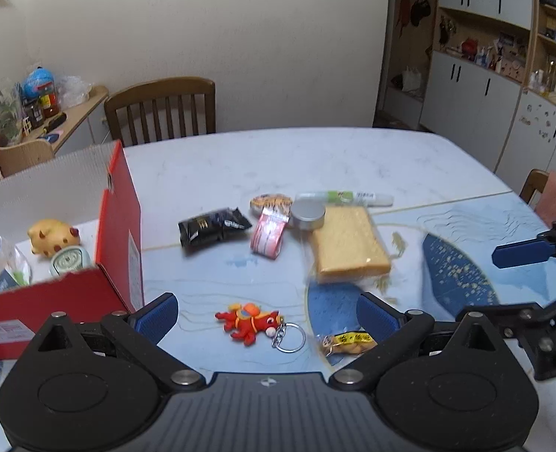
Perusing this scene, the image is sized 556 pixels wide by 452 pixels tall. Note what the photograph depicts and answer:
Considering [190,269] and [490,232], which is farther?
[490,232]

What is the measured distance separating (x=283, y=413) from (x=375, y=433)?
19mm

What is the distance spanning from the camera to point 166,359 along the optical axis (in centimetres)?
6.7

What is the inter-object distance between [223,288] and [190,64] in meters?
1.040

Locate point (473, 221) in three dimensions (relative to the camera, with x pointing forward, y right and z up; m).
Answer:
(0.370, 0.317, 0.008)

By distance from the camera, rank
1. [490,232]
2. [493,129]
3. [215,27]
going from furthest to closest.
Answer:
[493,129] > [215,27] > [490,232]

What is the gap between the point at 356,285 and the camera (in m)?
0.280

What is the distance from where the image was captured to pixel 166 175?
1.406ft

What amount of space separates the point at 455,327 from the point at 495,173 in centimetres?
233.5

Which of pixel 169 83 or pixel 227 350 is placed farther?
pixel 169 83

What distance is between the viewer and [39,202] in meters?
0.277

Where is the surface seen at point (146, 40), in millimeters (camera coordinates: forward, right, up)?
(827, -511, 736)

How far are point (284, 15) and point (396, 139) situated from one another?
803 mm

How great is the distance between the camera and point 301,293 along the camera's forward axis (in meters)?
0.271

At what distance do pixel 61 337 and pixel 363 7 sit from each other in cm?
145.9

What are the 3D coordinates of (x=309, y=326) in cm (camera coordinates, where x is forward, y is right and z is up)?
(24.3, 3.0, -9.2)

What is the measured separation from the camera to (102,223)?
178mm

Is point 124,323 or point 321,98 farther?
point 321,98

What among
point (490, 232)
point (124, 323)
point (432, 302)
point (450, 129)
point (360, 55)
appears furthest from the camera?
point (450, 129)

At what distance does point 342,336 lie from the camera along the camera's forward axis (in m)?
0.215

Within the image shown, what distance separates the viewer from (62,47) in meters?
0.683

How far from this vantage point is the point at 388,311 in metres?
0.108

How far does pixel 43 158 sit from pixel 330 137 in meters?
0.660
